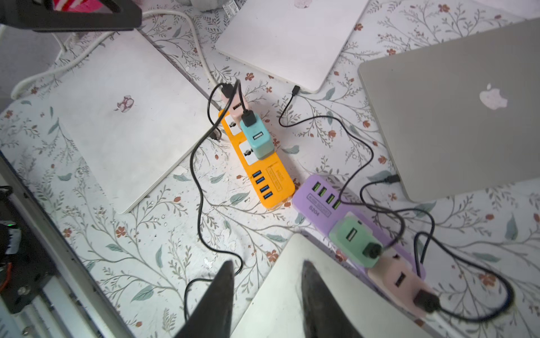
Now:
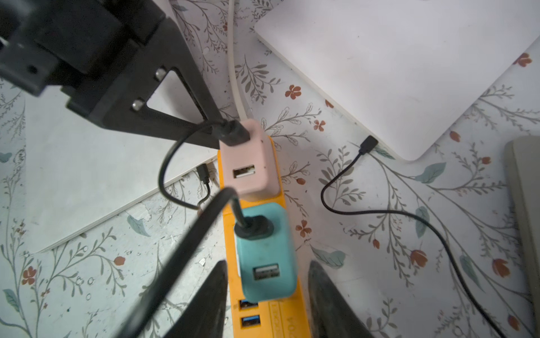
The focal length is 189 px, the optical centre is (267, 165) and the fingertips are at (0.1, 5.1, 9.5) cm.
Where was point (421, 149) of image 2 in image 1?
[319, 83]
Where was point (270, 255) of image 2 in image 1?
[258, 129]
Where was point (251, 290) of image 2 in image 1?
[253, 143]
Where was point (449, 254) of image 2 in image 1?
[344, 127]
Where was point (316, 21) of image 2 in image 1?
[251, 33]
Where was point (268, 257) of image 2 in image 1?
[257, 130]
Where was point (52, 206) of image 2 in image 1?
[123, 185]
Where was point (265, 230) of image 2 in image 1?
[252, 121]
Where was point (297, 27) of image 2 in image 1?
[240, 39]
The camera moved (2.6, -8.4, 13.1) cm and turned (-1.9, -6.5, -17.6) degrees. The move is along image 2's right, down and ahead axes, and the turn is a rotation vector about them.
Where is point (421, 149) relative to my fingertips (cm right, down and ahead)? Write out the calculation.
In image 1: (319, 83)
Lens distortion: small, but non-square pixels can throw off triangulation
Estimated depth ≈ 15.6 cm
Right of the camera = (x - centre x) * depth / focal length = (421 - 267) * 15.6 / 189 = 12.7 cm
Down from the camera = (y - centre y) * depth / focal length = (149 - 165) * 15.6 / 189 = -1.3 cm
Offset = (right, down, depth) - fingertips = (12.7, -1.3, 15.6) - (0.1, 5.1, 9.5) = (12.6, -6.4, 6.1) cm
Between the fingers? no
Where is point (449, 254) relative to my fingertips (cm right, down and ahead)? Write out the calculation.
In image 1: (344, 127)
Lens distortion: small, but non-square pixels can throw off triangulation
Estimated depth ≈ 13.6 cm
Right of the camera ≈ 13.2 cm
Down from the camera ≈ 6.0 cm
Offset = (right, down, depth) - fingertips = (13.2, 6.0, 13.6) - (0.1, 5.1, 9.5) = (13.1, 0.9, 4.1) cm
Between the fingers? no
